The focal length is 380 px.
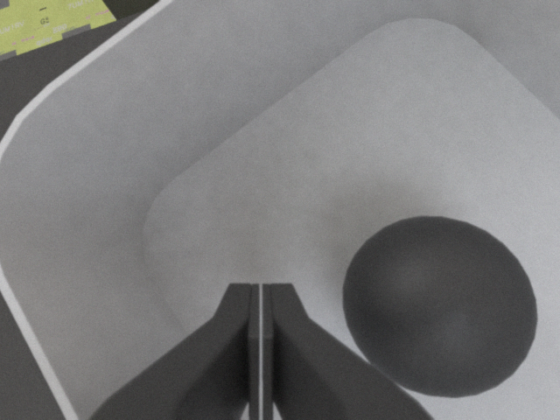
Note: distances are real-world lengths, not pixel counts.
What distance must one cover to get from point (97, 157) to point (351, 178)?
0.10 m

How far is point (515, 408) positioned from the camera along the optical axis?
0.457ft

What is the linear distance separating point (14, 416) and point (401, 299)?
167mm

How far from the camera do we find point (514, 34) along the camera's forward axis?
0.15 m

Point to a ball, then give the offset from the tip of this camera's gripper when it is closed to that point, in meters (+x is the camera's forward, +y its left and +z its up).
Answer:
[439,306], offset (-0.022, -0.045, 0.010)

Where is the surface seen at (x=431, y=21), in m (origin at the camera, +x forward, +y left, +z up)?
(0.169, -0.065, 0.081)

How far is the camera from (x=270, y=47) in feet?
0.43

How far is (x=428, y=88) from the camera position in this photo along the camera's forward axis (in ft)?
0.54

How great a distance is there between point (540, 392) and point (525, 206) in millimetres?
66

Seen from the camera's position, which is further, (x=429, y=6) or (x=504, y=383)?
(x=429, y=6)

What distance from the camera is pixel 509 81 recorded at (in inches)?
6.35

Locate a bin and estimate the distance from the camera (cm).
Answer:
(314, 170), 16.1 cm

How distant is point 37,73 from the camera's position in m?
0.18

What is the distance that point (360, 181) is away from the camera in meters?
0.16

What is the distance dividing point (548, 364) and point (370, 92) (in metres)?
0.12

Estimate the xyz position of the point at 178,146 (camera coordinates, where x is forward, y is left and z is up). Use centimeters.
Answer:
(14.6, 3.9, 2.5)

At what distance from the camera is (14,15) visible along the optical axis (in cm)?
113.0
